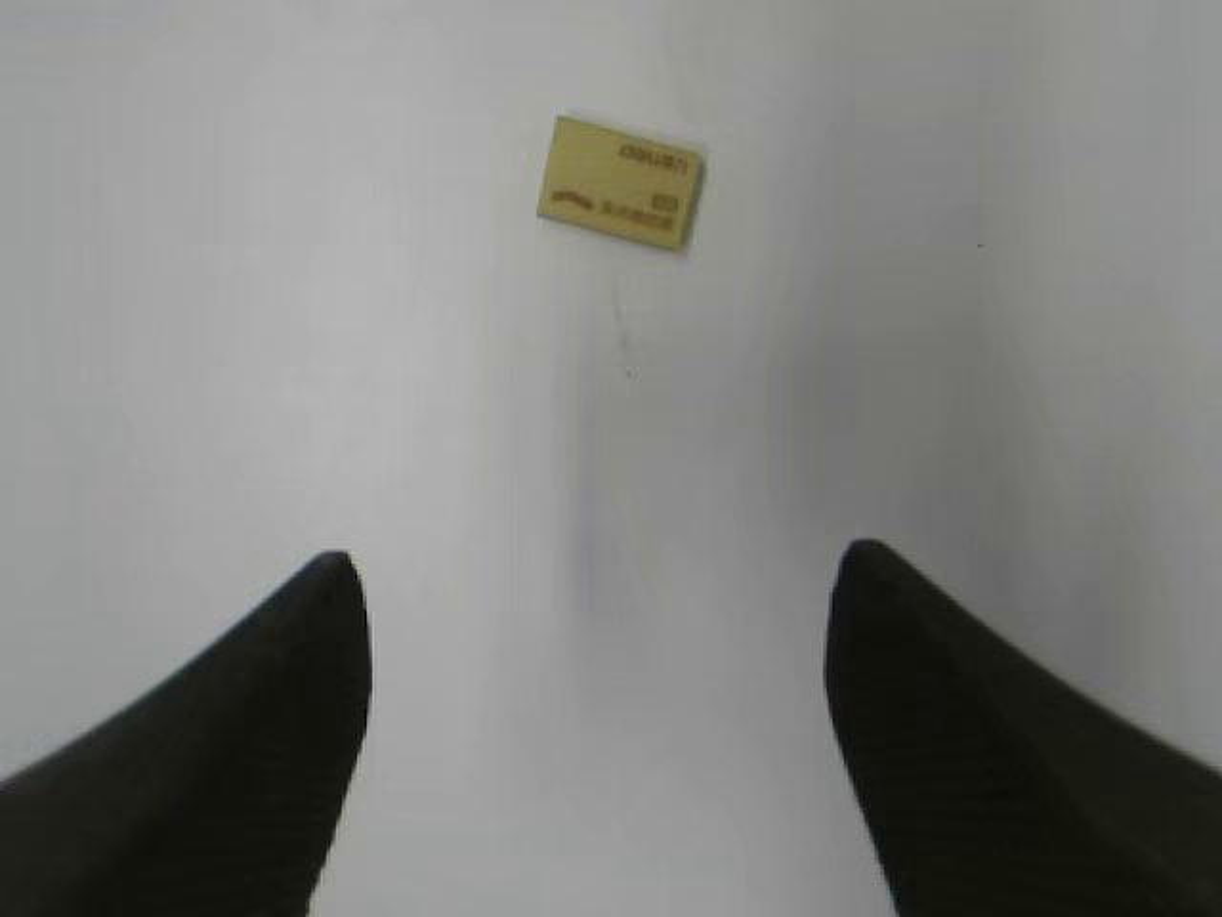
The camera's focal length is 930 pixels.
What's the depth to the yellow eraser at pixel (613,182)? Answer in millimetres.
191 millimetres

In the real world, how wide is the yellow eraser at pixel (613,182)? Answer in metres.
0.019 metres

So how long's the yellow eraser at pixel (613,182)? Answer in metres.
0.031 metres

